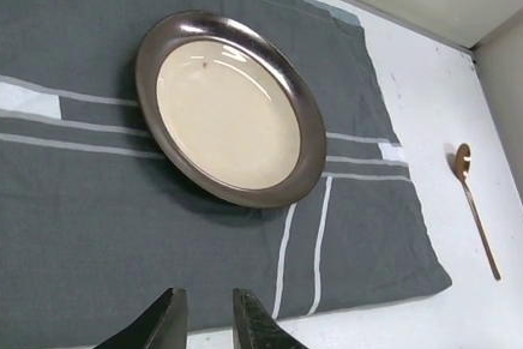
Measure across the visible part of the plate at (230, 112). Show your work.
Real size ≈ 21.9 cm
Opposite edges: (149, 31), (309, 190)
Size in the image = √((309 − 149)² + (190 − 31)²) = 226 px
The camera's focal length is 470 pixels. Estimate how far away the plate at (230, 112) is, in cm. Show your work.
Depth = focal length × real size ÷ size in the image = 470 × 21.9 ÷ 226 = 45.5 cm
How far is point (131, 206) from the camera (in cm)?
39.8
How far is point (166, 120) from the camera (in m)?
0.437
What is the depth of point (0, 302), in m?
0.321
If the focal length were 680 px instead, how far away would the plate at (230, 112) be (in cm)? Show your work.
Depth = focal length × real size ÷ size in the image = 680 × 21.9 ÷ 226 = 65.9 cm
